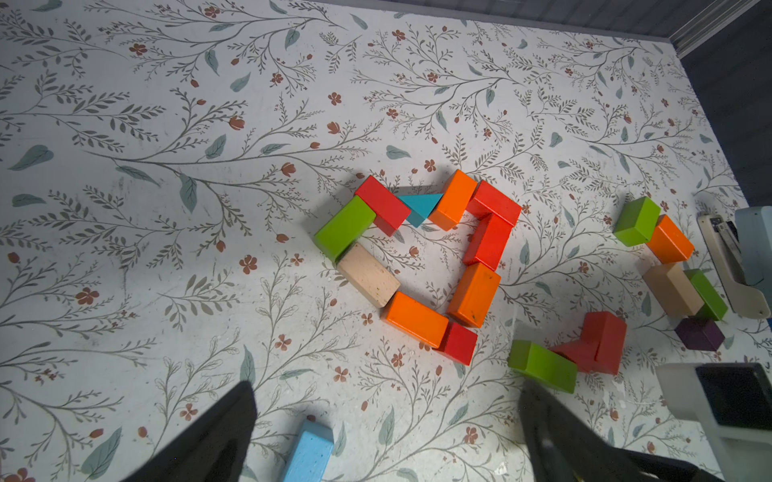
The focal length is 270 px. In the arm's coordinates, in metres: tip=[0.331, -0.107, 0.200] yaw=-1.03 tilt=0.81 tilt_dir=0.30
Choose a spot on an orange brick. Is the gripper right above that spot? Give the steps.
Orange brick: at (478, 285)
Spot straight below the gripper: (341, 355)
Gap right in the image ≈ 0.139 m
Gap up in the image ≈ 0.064 m
Image right, in the arm's axes = (cos(yaw), sin(yaw)) = (cos(-1.03), sin(-1.03)) = (0.515, -0.857)
Image up, in the arm's axes = (-sin(yaw), cos(yaw)) = (0.857, 0.515)
Move = gap right × image right + gap up × image up = 0.139 × (0.515, -0.857) + 0.064 × (0.857, 0.515) = (0.126, -0.086) m
Target = tip + move = (0.331, -0.107) + (0.126, -0.086) = (0.457, -0.193) m
Distance to move = √(0.126² + (-0.086)²) = 0.153 m
Lined up (within 0.02 m)? 0.153 ≥ 0.02, so no
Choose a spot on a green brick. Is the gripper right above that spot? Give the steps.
Green brick: at (534, 362)
Spot straight below the gripper: (341, 355)
Gap right in the image ≈ 0.196 m
Gap up in the image ≈ -0.009 m
Image right, in the arm's axes = (cos(yaw), sin(yaw)) = (cos(-1.03), sin(-1.03)) = (0.515, -0.857)
Image up, in the arm's axes = (-sin(yaw), cos(yaw)) = (0.857, 0.515)
Move = gap right × image right + gap up × image up = 0.196 × (0.515, -0.857) + (-0.009) × (0.857, 0.515) = (0.093, -0.173) m
Target = tip + move = (0.331, -0.107) + (0.093, -0.173) = (0.424, -0.280) m
Distance to move = √(0.093² + (-0.173)²) = 0.196 m
Lined up (within 0.02 m)? 0.196 ≥ 0.02, so no
